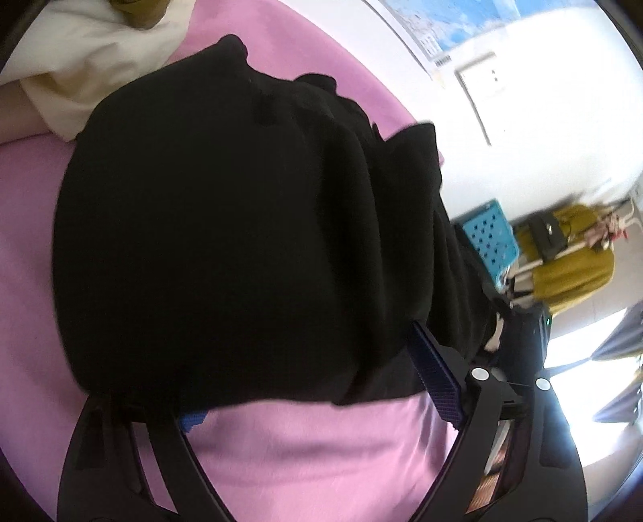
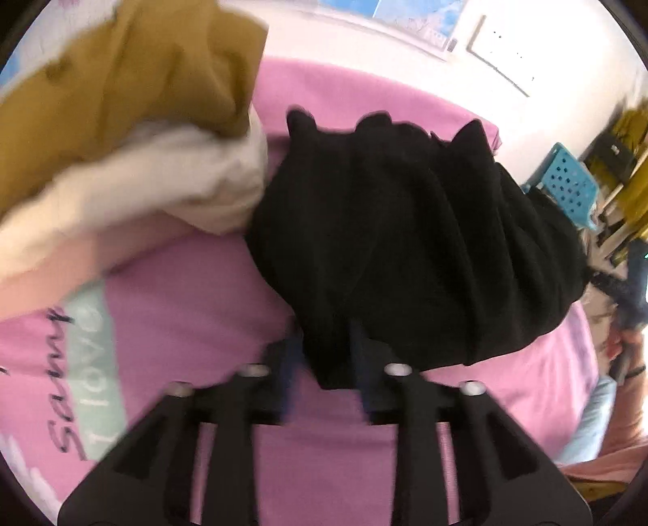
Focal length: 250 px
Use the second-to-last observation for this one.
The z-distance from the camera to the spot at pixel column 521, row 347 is 0.167m.
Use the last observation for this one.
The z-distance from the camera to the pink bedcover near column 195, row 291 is 0.128m.
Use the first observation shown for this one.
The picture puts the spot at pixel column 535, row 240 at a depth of 0.791m.
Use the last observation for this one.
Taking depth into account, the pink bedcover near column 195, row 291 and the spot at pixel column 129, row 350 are 0.069m apart.
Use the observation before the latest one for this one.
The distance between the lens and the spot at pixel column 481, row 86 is 0.275m.
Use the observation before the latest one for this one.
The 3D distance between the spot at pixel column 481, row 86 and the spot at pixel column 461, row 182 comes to 0.326m.
